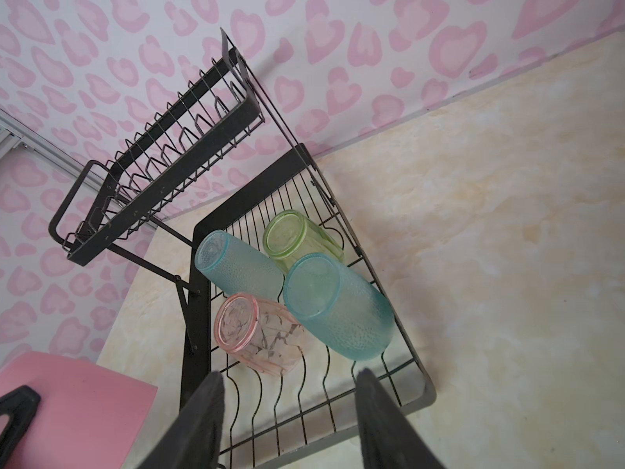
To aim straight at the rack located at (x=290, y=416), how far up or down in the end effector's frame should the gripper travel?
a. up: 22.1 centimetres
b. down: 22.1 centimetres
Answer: b.
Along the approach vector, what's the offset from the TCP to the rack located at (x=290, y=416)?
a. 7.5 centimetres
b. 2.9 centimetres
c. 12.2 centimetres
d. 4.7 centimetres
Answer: c.
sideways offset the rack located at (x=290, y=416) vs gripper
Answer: Right: 0.3 centimetres.
